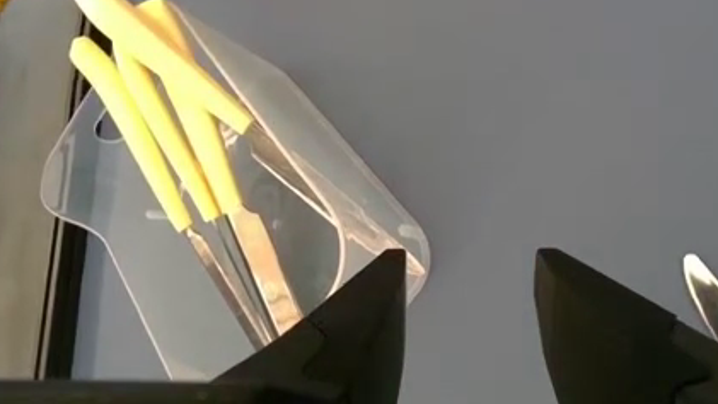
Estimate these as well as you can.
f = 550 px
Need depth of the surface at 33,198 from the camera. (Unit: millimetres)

Approximately 2190 millimetres.

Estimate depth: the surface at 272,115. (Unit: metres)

The depth is 0.268 metres.

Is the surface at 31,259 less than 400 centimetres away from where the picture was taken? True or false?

True.

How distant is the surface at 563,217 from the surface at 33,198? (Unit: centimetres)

The distance is about 234.8 centimetres.

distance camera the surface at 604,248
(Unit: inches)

Its depth is about 8.7 inches.

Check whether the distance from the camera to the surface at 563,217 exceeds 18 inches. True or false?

False.

